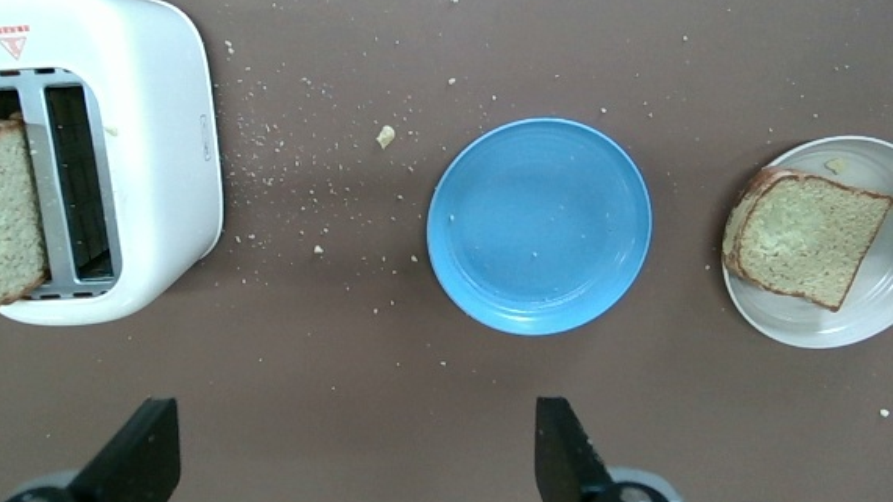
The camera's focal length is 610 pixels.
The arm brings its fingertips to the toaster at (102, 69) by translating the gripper 17.0 centimetres to the left, 11.2 centimetres up and 21.3 centimetres forward.
